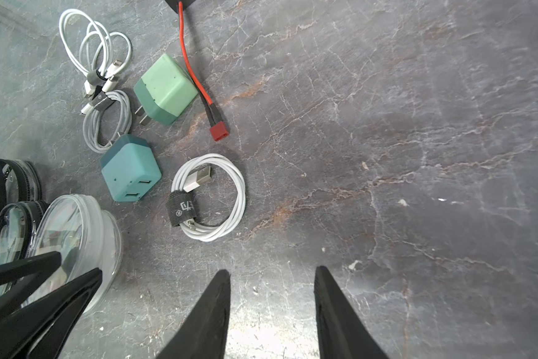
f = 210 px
**Question:** Suppose the green adapter at (166, 91) is slid to the left in the camera's view while the gripper stays still. Relative to the gripper, is the green adapter at (166, 91) moving away from it or toward it?
Options: toward it | away from it
**Answer:** away from it

**Question:** Going to the teal adapter at (130, 172) and then back again, does the gripper move leftward first, in the camera's view?
Options: yes | no
**Answer:** yes

**Question:** Someone who gets it wrong says the green adapter at (166, 91) is on which side of the gripper in the camera view, left or right?
Options: right | left
**Answer:** right

